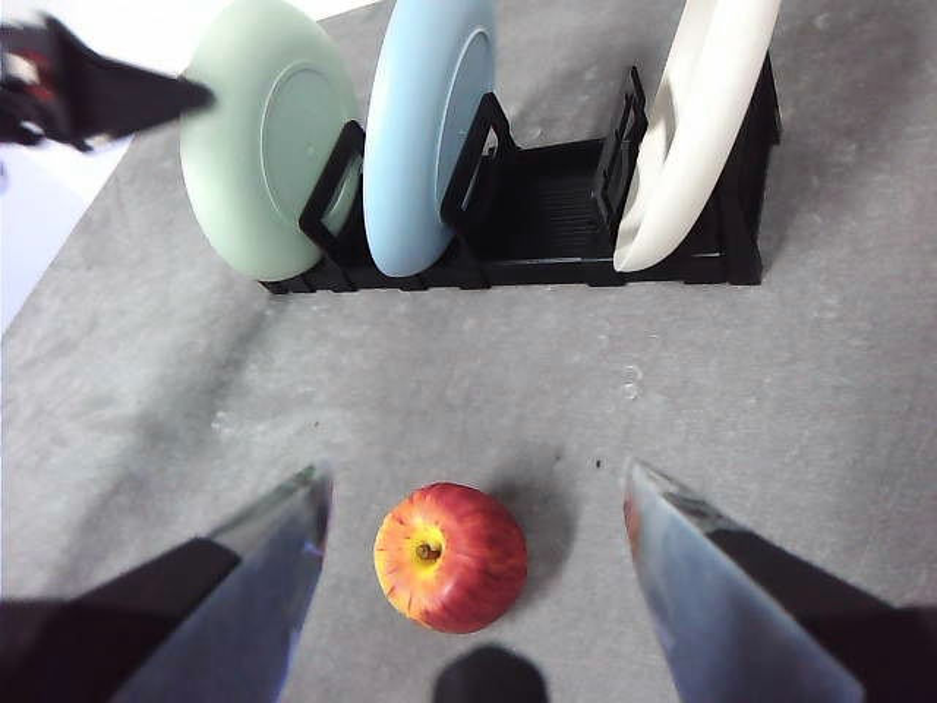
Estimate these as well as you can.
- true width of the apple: 76 mm.
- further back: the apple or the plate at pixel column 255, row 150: The plate.
